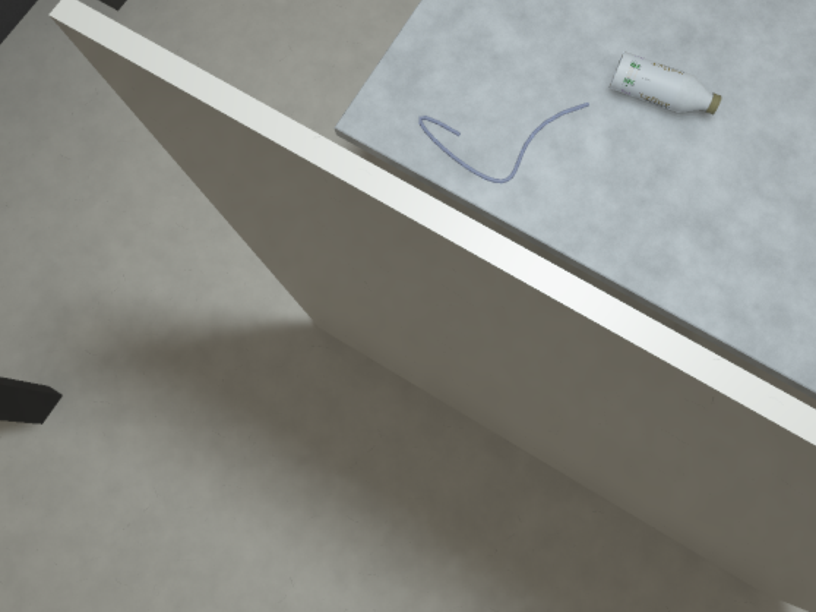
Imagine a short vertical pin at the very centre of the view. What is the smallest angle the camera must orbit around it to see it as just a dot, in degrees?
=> approx. 12°
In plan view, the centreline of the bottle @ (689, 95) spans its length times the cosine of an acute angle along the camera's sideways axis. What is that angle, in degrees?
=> approx. 23°
